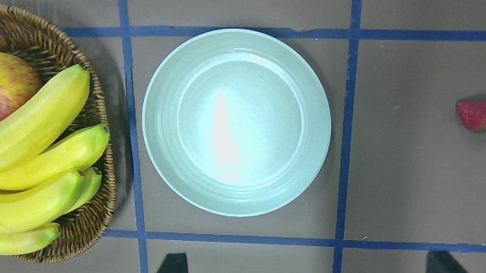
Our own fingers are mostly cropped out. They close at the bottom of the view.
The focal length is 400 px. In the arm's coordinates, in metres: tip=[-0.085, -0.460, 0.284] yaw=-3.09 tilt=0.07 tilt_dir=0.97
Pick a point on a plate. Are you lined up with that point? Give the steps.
Plate: pixel (238, 119)
Going straight down, the gripper lands at: (304, 135)
Error right in the image ~ -0.071 m
Error up in the image ~ 0.017 m
Image right, in the arm's axes = (cos(yaw), sin(yaw)) = (cos(-3.09), sin(-3.09)) = (-0.999, -0.052)
Image up, in the arm's axes = (-sin(yaw), cos(yaw)) = (0.052, -0.999)
Move = error right * image right + error up * image up = -0.071 * (-0.999, -0.052) + 0.017 * (0.052, -0.999) = (0.072, -0.013) m
Goal = tip + move = (-0.085, -0.460) + (0.072, -0.013) = (-0.013, -0.473) m
Distance to move = sqrt(0.072**2 + (-0.013)**2) = 0.073 m
Lined up (within 0.02 m)? 0.073 >= 0.02, so no
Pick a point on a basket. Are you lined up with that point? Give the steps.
Basket: pixel (29, 36)
Going straight down, the gripper lands at: (304, 135)
Error right in the image ~ -0.284 m
Error up in the image ~ 0.108 m
Image right, in the arm's axes = (cos(yaw), sin(yaw)) = (cos(-3.09), sin(-3.09)) = (-0.999, -0.052)
Image up, in the arm's axes = (-sin(yaw), cos(yaw)) = (0.052, -0.999)
Move = error right * image right + error up * image up = -0.284 * (-0.999, -0.052) + 0.108 * (0.052, -0.999) = (0.289, -0.093) m
Goal = tip + move = (-0.085, -0.460) + (0.289, -0.093) = (0.204, -0.553) m
Distance to move = sqrt(0.289**2 + (-0.093)**2) = 0.304 m
Lined up (within 0.02 m)? 0.304 >= 0.02, so no
